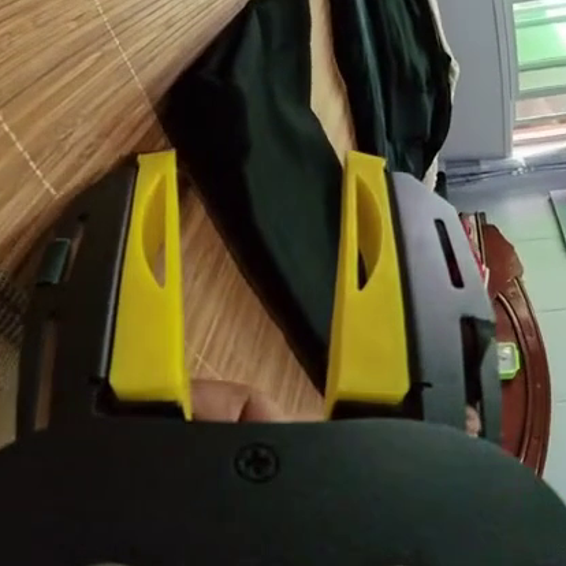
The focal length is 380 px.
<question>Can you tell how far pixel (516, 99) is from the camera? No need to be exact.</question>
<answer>257 centimetres from the camera.</answer>
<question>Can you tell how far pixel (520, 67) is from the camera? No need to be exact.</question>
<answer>241 centimetres from the camera.</answer>
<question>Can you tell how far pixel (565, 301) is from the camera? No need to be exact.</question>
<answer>244 centimetres from the camera.</answer>
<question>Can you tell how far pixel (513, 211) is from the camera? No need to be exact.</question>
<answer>303 centimetres from the camera.</answer>
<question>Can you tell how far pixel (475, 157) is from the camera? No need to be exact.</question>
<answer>307 centimetres from the camera.</answer>
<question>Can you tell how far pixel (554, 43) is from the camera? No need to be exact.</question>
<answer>217 centimetres from the camera.</answer>
